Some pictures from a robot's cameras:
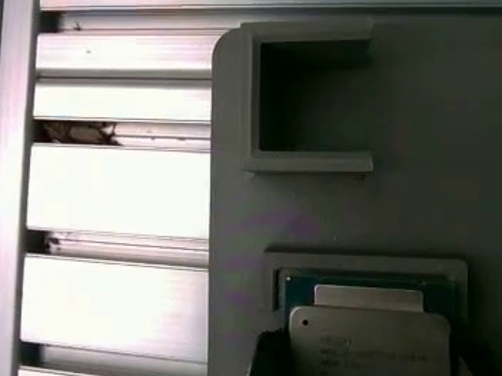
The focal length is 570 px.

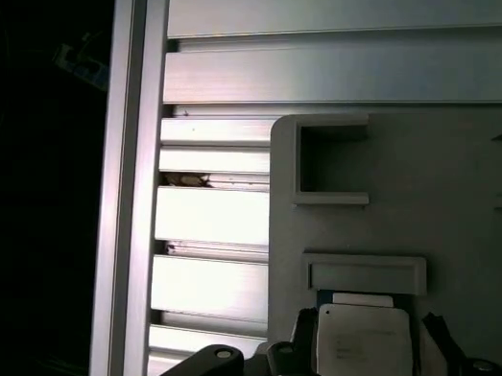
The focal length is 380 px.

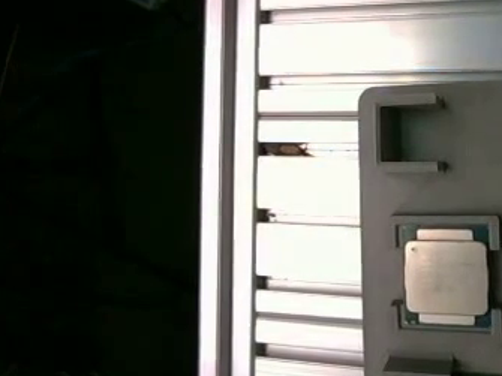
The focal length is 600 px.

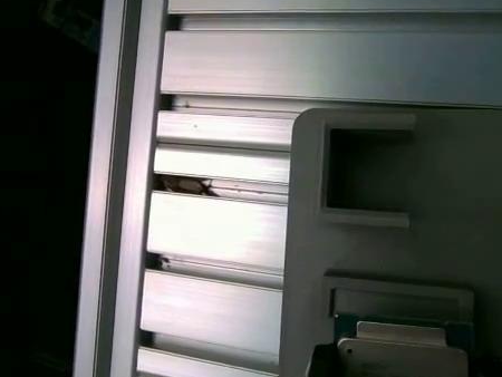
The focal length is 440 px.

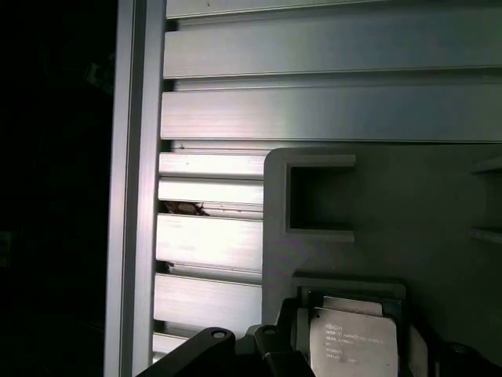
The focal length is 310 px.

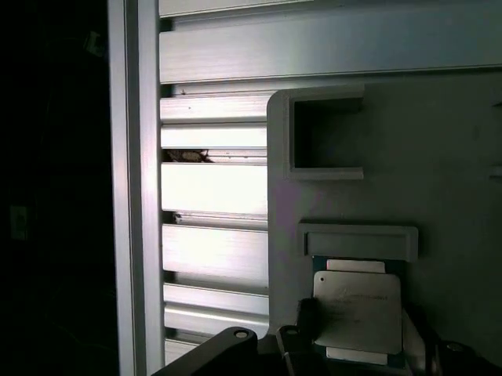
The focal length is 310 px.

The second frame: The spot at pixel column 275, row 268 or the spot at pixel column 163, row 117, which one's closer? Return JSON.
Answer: {"answer": "spot at pixel column 275, row 268"}
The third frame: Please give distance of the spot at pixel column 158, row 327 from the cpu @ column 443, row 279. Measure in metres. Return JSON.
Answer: {"answer_m": 1.175}
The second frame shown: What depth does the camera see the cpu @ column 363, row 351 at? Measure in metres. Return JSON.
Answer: {"answer_m": 0.142}
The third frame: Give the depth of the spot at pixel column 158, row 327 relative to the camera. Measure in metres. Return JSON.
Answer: {"answer_m": 1.397}
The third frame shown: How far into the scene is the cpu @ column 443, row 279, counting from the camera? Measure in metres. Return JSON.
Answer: {"answer_m": 0.290}
